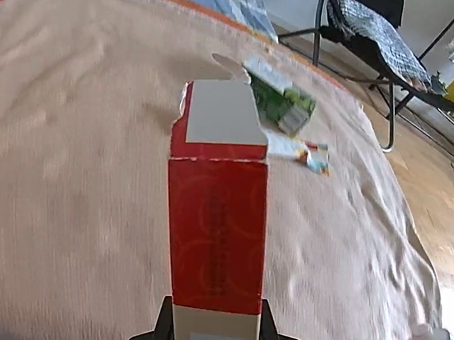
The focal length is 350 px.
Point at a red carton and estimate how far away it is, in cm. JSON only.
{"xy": [216, 165], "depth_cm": 6.2}
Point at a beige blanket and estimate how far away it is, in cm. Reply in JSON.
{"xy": [6, 229], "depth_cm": 20.5}
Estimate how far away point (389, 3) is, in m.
1.381
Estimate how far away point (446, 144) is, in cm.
220.0
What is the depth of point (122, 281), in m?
0.229
